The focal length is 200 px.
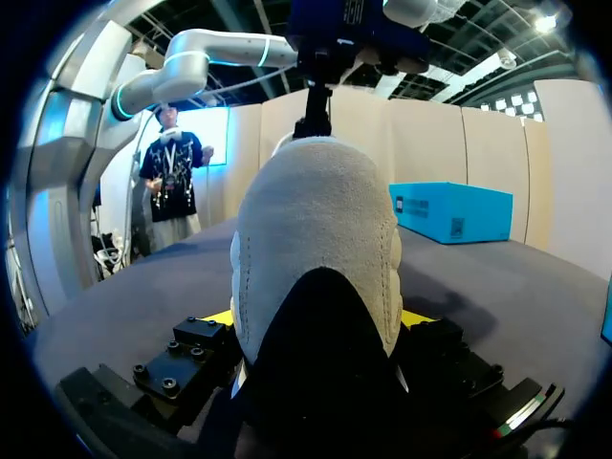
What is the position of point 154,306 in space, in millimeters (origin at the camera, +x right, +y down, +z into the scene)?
(-178, 77, 153)

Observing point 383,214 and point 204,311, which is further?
point 204,311

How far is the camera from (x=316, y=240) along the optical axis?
3.00 inches

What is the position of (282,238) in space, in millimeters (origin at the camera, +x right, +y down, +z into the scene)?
(-14, 1, 78)

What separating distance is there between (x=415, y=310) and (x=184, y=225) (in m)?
1.512

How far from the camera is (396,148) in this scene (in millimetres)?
1728

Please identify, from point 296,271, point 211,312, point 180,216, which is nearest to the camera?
point 296,271

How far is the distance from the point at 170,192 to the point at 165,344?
137.9cm

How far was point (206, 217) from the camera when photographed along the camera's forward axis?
6.155 ft

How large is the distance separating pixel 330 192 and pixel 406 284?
0.198 meters

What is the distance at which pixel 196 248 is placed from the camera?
373 millimetres

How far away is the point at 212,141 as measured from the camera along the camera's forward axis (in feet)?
5.566

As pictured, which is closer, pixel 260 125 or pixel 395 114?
pixel 395 114

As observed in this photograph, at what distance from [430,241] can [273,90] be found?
18.544 ft

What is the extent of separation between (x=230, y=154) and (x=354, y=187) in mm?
2142

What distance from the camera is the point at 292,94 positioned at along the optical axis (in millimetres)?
1603

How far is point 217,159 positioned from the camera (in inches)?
69.60

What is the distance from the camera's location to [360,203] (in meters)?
0.081

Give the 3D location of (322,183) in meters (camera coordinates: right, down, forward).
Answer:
(0.001, -0.021, 0.079)

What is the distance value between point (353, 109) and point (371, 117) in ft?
0.657

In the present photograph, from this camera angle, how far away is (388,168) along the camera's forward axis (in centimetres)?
178.4

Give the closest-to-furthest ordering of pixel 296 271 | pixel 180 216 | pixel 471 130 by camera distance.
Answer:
pixel 296 271
pixel 180 216
pixel 471 130

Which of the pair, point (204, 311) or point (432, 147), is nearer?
point (204, 311)
